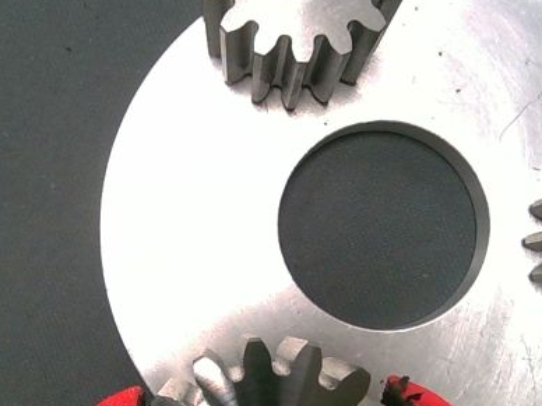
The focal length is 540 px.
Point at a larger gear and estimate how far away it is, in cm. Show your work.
Pixel: (298, 9)
Endpoints: (206, 22), (387, 22)
Size in pixels = 387 − 206 = 181 px
Physical size ≈ 3.8 cm
Depth = focal length × physical size / size in pixels = 540 × 3.8 / 181 = 11.3 cm
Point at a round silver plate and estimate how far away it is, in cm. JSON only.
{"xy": [481, 71], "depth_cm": 13.2}
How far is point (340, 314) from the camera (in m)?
0.135
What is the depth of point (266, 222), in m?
0.131
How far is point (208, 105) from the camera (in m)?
0.132
